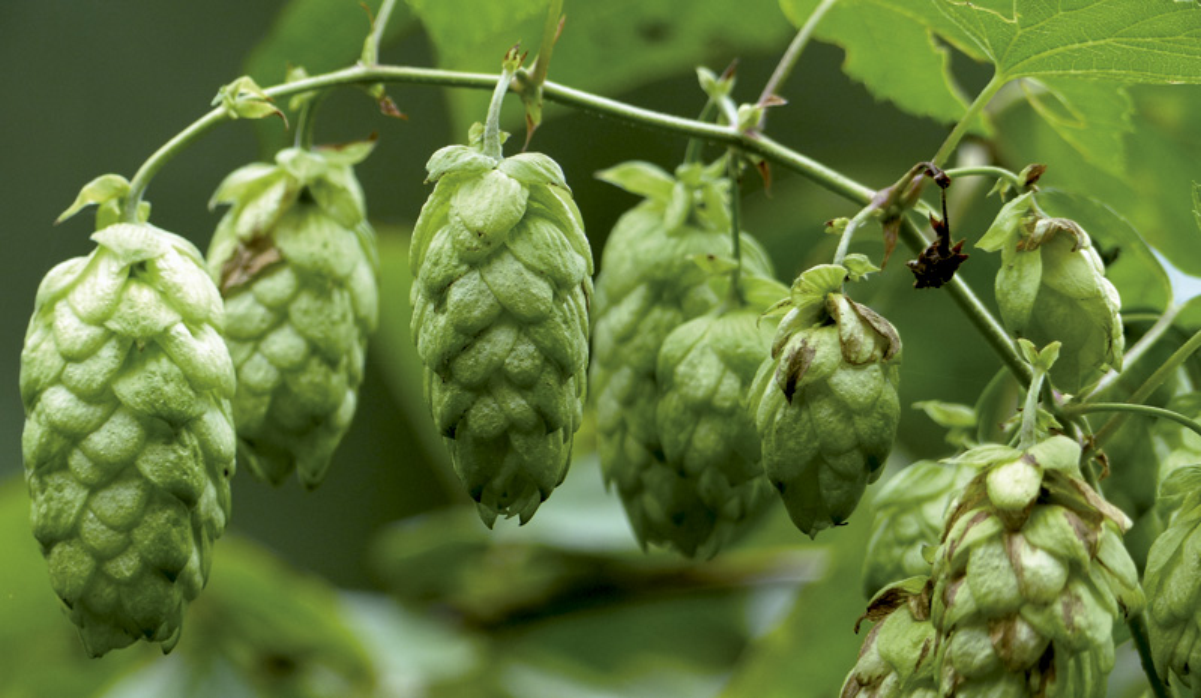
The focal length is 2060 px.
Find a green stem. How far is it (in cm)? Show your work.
Position in the image: (614, 111)
Opposite edges: (209, 111), (1027, 367)
Apparent span = √((1027 - 209)² + (367 - 111)²) = 857 px
True span ≈ 9.2 cm
Depth = focal length × true span / apparent span = 2060 × 9.2 / 857 = 22.1 cm
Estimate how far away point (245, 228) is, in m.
0.235
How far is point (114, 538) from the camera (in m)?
0.198
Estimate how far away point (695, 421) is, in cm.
22.2
